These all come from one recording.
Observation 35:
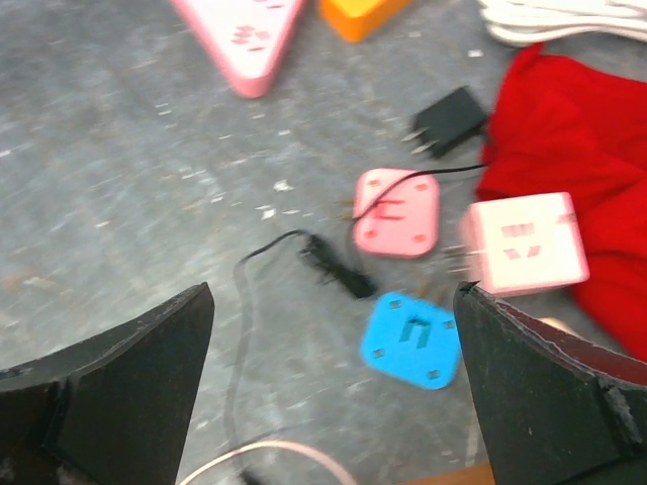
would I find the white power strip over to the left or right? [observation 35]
Right.
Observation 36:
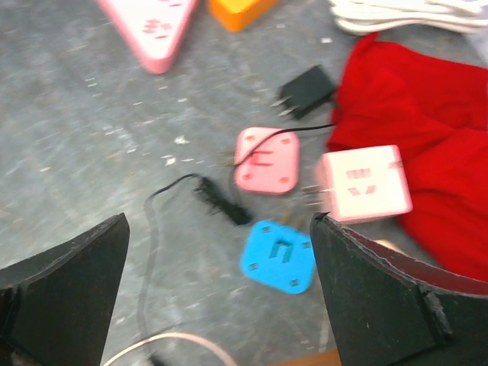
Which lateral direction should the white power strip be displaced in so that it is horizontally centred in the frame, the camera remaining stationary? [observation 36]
Left.
